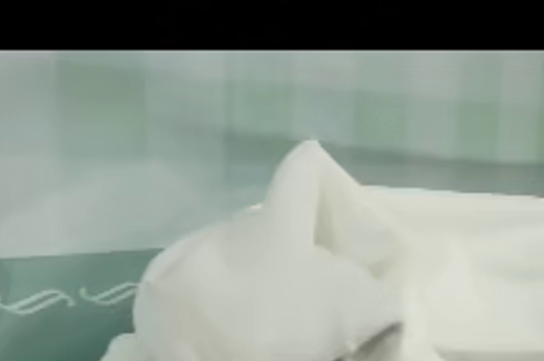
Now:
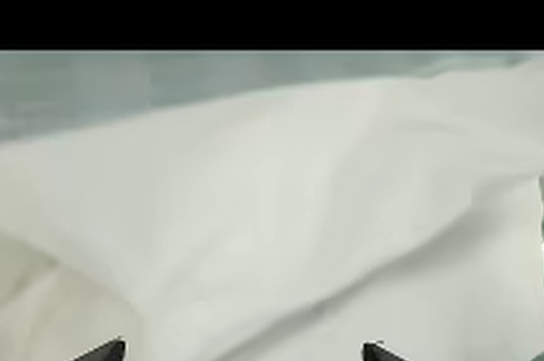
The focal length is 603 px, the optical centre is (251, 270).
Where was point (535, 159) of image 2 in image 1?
out of view
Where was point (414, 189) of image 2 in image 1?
out of view
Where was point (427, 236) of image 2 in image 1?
out of view
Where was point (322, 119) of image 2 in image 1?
out of view
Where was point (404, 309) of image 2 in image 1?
out of view
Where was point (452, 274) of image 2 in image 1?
out of view
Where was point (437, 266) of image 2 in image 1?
out of view
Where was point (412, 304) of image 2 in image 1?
out of view
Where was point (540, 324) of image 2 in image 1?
out of view
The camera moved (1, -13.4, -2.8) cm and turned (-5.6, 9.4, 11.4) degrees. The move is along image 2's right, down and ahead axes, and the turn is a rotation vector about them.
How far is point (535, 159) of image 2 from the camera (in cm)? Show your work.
Same point in image 1: out of view, so can't triangulate
Estimated depth: about 59.5 cm
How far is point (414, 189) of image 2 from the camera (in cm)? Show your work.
Same point in image 1: out of view, so can't triangulate
Estimated depth: about 47.0 cm
